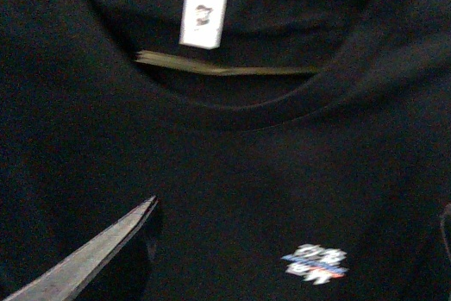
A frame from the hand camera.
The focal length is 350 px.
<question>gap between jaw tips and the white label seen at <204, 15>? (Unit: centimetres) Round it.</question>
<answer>Something like 13 centimetres.</answer>
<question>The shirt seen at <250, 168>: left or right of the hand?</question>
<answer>Should be left.</answer>
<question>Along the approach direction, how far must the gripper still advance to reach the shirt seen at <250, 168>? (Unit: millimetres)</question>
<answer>110 millimetres from the fingertips.</answer>
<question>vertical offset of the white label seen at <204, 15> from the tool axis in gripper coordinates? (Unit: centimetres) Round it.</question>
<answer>The gripper should go 4 centimetres up.</answer>
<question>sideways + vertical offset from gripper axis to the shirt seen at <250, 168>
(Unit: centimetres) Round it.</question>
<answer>Shift 2 centimetres left and 6 centimetres down.</answer>
